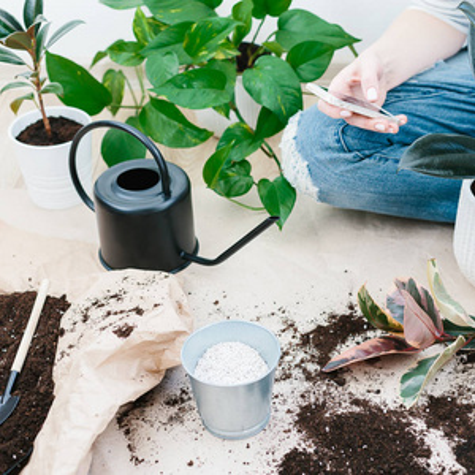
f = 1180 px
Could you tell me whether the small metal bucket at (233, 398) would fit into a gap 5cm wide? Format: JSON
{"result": false}

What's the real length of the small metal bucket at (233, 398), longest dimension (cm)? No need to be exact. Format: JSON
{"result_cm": 14}

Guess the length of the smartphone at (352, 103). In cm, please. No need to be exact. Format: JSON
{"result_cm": 13}

